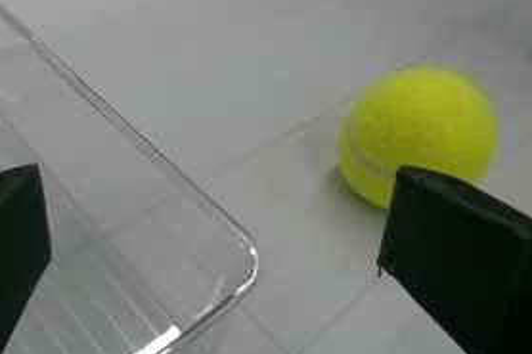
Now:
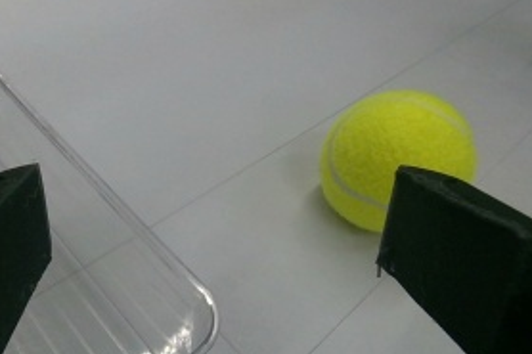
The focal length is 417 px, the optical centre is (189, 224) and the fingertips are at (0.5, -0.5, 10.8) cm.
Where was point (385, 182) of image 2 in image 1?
[406, 156]
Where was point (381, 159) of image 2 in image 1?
[403, 132]
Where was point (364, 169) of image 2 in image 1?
[386, 143]
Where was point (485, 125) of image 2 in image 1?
[497, 115]
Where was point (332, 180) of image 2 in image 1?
[351, 156]
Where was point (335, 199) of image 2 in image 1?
[354, 177]
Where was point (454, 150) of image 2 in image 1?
[478, 124]
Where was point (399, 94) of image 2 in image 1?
[421, 71]
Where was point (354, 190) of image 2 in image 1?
[375, 165]
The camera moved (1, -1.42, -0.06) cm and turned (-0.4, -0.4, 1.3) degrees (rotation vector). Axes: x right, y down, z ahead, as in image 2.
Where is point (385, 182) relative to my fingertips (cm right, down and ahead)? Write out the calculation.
Match in image 1: (406, 156)
Lens distortion: small
With the camera's turn undone = (406, 156) rotated by (0.4, 0.4, -1.3) degrees = (408, 148)
Shift in y = 148 - 182 = -34 px
Pixels from centre = 148 - 224 = -76 px
Depth = (focal length * move down - pixels from centre * move ahead) / shift = (417 * (-1.42) - (-76) * (-0.06)) / (-34) = (-592.14 - 4.56) / (-34) = -596.7 / (-34) = 17.6 cm
Right of the camera = (x - centre x) * depth / focal length = (385 - 189) * 17.6 / 417 = 8.3 cm
Down from the camera = (y - centre y) * depth / focal length = (182 - 224) * 17.6 / 417 = -1.8 cm
Offset = (right, down, depth) - fingertips = (8.3, -1.8, 17.6) - (0.5, -0.5, 10.8) = (7.8, -1.3, 6.8) cm
Would the fingertips close on that exact spot? no
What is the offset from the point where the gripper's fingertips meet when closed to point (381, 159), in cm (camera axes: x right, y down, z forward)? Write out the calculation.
Match in image 1: (403, 132)
Lens distortion: small
With the camera's turn undone = (403, 132) rotated by (0.4, 0.4, -1.3) degrees = (405, 124)
Shift in y = 124 - 159 = -35 px
Pixels from centre = 124 - 224 = -100 px
Depth = (focal length * move down - pixels from centre * move ahead) / shift = (417 * (-1.42) - (-100) * (-0.06)) / (-35) = (-592.14 - 6) / (-35) = -598.14 / (-35) = 17.1 cm
Right of the camera = (x - centre x) * depth / focal length = (381 - 189) * 17.1 / 417 = 7.9 cm
Down from the camera = (y - centre y) * depth / focal length = (159 - 224) * 17.1 / 417 = -2.7 cm
Offset = (right, down, depth) - fingertips = (7.9, -2.7, 17.1) - (0.5, -0.5, 10.8) = (7.4, -2.2, 6.3) cm
Would the fingertips close on that exact spot? no
